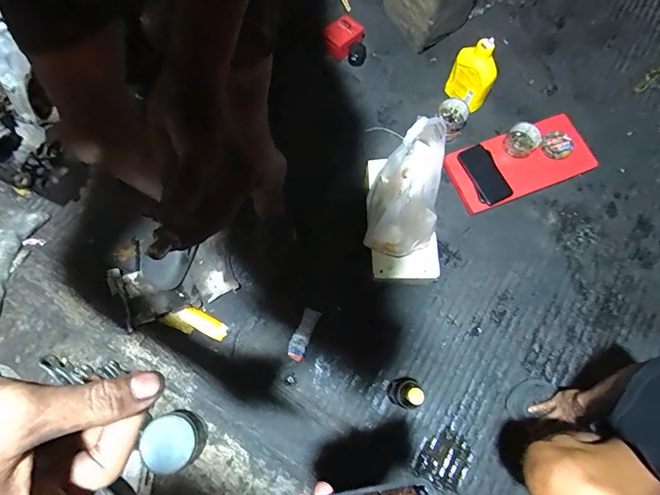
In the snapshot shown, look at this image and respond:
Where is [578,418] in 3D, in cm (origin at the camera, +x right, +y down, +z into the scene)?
(48.8, 33.6, 77.5)

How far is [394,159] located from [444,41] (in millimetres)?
491

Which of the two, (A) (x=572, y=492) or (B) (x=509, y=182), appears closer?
(A) (x=572, y=492)

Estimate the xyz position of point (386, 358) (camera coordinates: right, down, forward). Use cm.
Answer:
(13.3, 25.8, 92.3)

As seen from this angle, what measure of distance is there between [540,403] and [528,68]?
888 millimetres

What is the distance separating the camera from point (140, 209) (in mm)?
1034

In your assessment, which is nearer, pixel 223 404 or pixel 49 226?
pixel 223 404

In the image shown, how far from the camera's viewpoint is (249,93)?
0.521 meters

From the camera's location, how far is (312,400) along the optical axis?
0.895m

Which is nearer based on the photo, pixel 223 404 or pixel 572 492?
pixel 572 492

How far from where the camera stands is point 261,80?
1.686ft

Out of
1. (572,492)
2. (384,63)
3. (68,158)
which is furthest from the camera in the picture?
(384,63)

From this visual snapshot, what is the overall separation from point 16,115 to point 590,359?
4.401 feet

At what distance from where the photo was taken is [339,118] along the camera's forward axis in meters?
1.127

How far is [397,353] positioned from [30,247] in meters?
0.923

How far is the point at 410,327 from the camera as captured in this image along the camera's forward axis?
3.079 feet

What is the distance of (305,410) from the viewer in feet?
2.901

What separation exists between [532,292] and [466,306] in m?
0.161

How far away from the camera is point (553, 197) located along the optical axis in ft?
3.317

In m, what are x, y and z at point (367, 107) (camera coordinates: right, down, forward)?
(0.108, -0.405, 1.141)

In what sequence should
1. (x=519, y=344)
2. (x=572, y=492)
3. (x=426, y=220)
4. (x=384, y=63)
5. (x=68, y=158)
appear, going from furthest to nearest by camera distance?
(x=384, y=63)
(x=68, y=158)
(x=519, y=344)
(x=426, y=220)
(x=572, y=492)

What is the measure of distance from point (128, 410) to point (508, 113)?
1.164 metres

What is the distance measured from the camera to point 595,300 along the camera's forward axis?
0.949 meters
